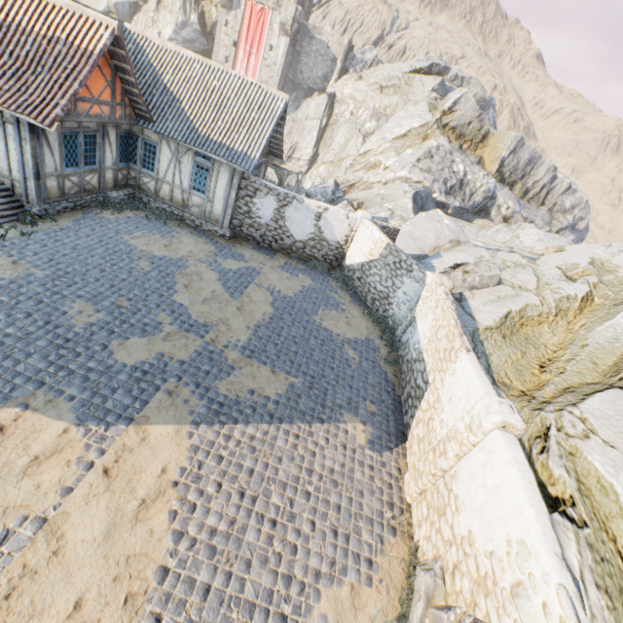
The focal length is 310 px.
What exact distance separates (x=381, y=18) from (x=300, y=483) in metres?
91.5

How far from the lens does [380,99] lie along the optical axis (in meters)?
36.1

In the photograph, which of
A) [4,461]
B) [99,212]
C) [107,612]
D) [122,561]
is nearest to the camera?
[107,612]

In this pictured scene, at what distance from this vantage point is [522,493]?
15.5ft

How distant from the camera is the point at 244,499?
6.08 metres

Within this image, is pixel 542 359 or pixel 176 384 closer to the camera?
pixel 176 384

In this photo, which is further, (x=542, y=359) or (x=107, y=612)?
(x=542, y=359)

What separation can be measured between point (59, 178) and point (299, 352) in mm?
10683

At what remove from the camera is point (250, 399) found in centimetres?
803

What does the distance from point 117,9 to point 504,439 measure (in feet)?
203

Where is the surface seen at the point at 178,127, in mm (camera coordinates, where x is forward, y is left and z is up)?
(13008, 5549, 7703)

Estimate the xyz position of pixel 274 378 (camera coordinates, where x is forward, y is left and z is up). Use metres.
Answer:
(8.93, 1.05, -1.91)

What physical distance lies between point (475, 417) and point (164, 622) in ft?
19.9

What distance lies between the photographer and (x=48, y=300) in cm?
826

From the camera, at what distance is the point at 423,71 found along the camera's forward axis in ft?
126

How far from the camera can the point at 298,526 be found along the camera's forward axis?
605 centimetres

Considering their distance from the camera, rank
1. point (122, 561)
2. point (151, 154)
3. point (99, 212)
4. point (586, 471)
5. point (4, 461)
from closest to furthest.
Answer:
point (122, 561), point (4, 461), point (586, 471), point (99, 212), point (151, 154)

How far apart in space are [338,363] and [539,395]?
19.2 ft

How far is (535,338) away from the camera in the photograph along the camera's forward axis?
1145cm

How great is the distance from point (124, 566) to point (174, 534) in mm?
757

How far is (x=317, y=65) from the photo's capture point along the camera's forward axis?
40.5 m

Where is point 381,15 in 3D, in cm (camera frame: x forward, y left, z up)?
(6788, -1517, 6459)

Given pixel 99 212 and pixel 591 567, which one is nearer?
pixel 591 567
